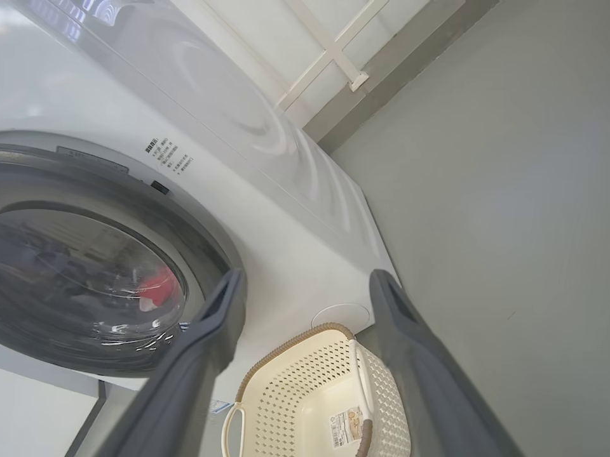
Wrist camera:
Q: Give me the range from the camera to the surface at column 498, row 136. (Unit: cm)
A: 63.1 centimeters
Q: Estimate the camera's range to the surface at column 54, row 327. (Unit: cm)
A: 52.5 centimeters
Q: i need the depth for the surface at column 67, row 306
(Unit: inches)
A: 20.9 inches
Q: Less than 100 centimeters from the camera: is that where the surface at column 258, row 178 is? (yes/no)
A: yes
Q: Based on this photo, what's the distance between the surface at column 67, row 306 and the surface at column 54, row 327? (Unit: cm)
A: 4.3 centimeters
